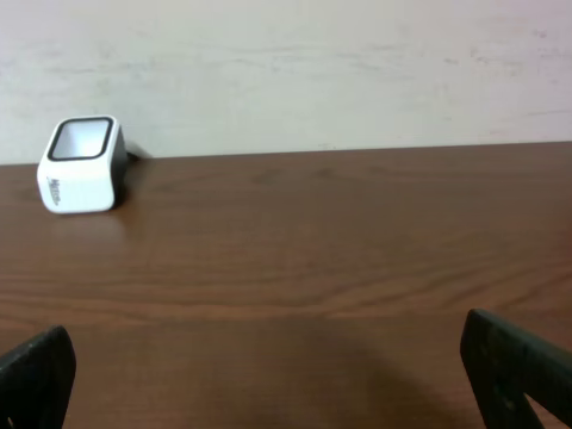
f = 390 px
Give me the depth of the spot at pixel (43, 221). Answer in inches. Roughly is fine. about 18 in
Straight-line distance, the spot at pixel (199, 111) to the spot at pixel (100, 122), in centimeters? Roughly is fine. about 14 cm
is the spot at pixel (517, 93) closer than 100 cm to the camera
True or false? true
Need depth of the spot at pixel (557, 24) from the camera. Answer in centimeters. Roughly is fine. about 55 cm
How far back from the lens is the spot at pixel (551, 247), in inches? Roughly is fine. about 16 in
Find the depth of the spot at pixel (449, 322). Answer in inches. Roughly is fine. about 13 in
